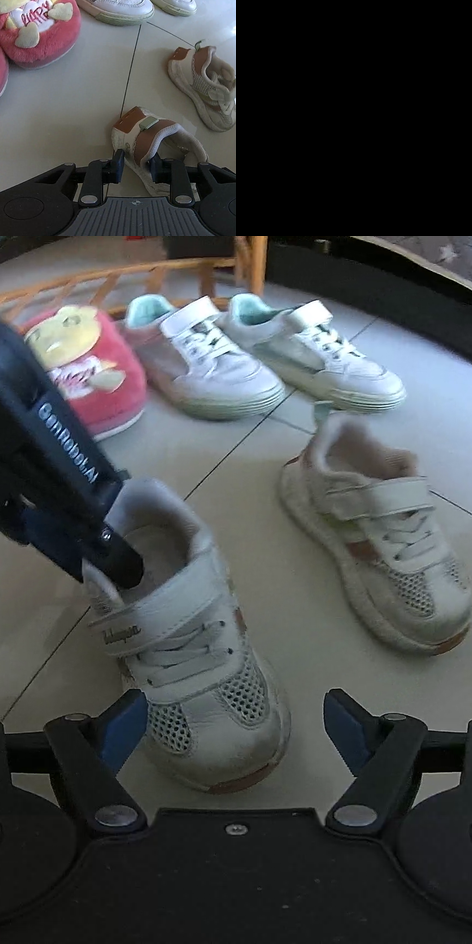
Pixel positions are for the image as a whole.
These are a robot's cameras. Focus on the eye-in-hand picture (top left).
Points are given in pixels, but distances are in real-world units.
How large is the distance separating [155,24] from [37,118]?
22.2 centimetres

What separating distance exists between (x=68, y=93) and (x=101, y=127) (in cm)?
5.5

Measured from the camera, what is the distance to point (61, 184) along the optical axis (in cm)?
6.9

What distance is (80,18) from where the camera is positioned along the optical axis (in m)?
0.161

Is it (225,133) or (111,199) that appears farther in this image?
(225,133)

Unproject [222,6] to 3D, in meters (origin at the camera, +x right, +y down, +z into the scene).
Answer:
(0.299, -0.336, 0.317)

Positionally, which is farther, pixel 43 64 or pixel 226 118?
pixel 226 118

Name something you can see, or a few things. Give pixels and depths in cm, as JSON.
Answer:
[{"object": "pale tiled floor", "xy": [51, 124], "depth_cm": 17.1}]

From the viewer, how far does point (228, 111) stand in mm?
195

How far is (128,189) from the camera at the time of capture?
190mm

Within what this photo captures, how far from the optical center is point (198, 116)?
234 millimetres

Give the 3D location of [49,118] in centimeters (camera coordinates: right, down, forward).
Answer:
(-7.7, 0.0, 17.0)

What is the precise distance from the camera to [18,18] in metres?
0.115

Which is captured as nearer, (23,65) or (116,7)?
(23,65)

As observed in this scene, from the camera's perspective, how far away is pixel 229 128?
0.702 ft

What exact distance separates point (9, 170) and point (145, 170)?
153 mm

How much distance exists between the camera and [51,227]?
44 millimetres

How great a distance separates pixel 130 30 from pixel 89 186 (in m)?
0.214
